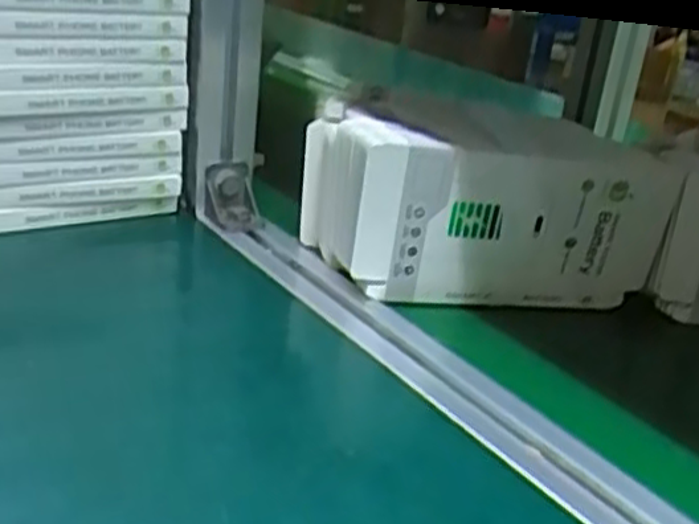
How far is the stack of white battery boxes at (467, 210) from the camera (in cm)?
53.0
